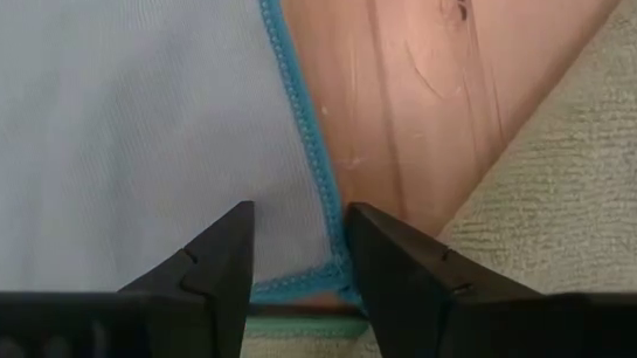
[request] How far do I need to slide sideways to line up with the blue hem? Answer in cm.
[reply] 0.7 cm right
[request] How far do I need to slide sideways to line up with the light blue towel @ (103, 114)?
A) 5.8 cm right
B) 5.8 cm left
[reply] B
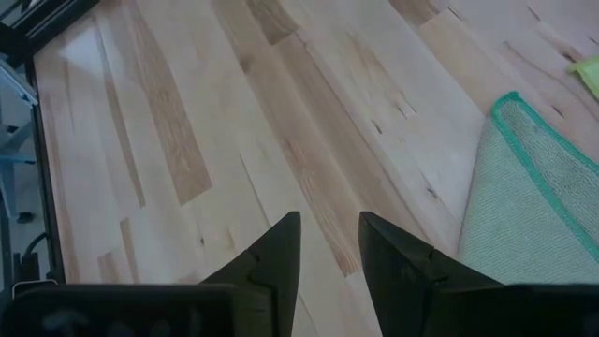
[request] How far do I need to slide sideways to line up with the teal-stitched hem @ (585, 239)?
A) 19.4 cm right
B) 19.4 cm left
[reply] A
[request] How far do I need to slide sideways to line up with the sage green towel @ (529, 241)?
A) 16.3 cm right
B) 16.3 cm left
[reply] A
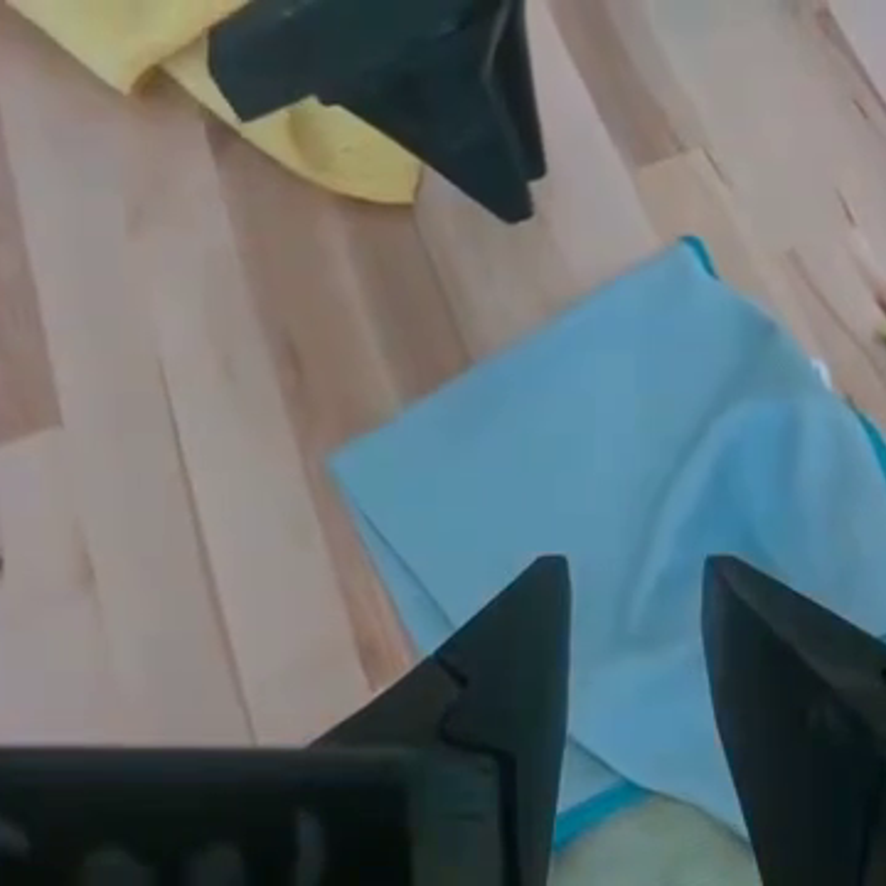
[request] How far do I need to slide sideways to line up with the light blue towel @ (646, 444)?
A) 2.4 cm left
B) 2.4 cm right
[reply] B
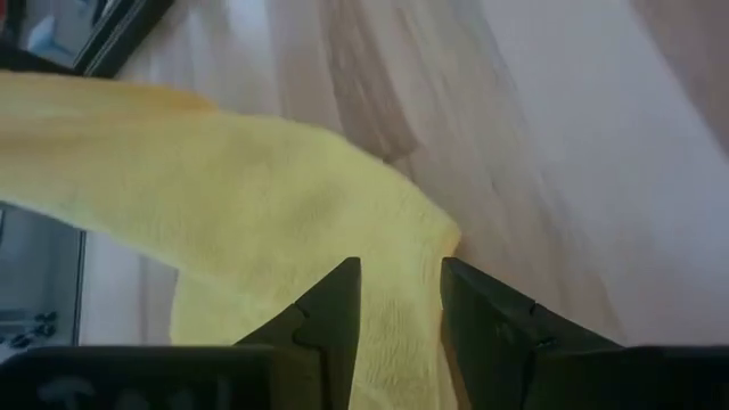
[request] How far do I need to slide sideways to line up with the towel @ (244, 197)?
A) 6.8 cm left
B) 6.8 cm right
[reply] A
